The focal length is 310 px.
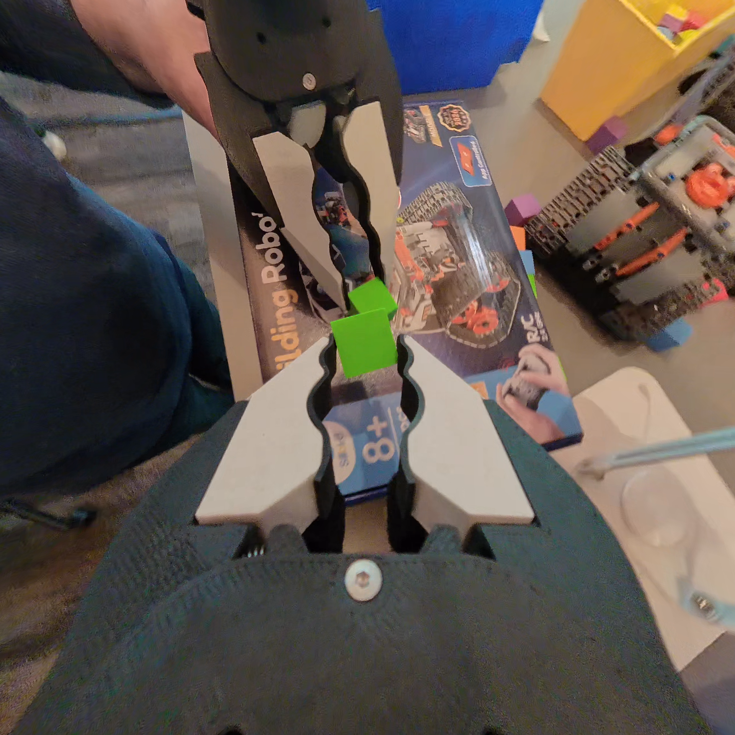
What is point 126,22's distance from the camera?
0.160m

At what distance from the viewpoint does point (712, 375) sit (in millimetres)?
322

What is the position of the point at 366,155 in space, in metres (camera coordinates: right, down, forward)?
(-0.001, -0.116, 0.168)

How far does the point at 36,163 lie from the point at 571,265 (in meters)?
0.447

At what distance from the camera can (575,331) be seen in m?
0.316

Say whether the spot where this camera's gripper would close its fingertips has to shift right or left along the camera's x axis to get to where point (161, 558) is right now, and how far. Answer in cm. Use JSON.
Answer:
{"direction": "left", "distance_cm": 3.8}

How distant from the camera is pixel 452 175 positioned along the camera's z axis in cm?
26.7

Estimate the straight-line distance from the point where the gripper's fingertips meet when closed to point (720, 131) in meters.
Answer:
0.327

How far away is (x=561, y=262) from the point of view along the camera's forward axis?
0.999 ft

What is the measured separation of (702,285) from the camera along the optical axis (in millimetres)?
259

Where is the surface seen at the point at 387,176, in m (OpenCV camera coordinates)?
(0.011, -0.109, 0.176)

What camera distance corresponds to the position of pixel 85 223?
266mm

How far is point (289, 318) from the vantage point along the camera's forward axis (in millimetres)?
227

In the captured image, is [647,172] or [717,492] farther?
[717,492]

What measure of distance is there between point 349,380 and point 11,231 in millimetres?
249

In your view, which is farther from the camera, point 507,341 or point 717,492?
point 717,492

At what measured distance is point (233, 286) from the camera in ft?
0.945

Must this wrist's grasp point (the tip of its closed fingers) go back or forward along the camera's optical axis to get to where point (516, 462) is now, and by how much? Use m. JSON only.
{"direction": "back", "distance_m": 0.078}

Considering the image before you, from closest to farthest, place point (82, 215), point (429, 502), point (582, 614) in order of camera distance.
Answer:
point (582, 614)
point (429, 502)
point (82, 215)

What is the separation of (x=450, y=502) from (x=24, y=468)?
0.380 meters

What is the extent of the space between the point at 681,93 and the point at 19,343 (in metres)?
0.777

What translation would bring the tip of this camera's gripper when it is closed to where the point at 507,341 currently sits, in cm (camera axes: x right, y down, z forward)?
(10.8, -0.5, 8.7)

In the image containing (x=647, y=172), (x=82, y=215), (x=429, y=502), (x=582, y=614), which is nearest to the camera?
(x=582, y=614)

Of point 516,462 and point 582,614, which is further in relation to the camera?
point 516,462

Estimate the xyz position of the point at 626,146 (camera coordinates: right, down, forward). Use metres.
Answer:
(0.301, -0.257, 0.359)

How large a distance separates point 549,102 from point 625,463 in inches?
16.54

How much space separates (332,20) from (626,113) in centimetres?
45.9
